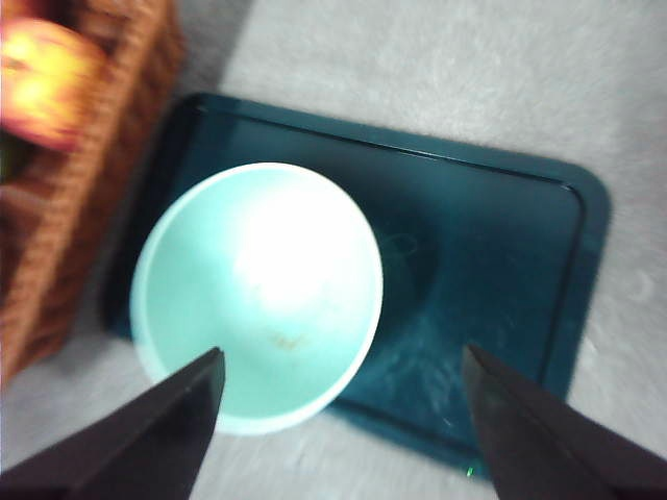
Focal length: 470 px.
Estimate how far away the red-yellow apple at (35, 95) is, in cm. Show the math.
Real size ≈ 6.5 cm
Endpoints: (21, 136), (60, 26)
Apparent size = √((60 − 21)² + (136 − 26)²) = 117 px
Depth = focal length × real size / apparent size = 470 × 6.5 / 117 = 26.1 cm
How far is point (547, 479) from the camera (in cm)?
8.0
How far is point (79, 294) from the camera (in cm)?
30.2
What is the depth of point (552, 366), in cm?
23.0
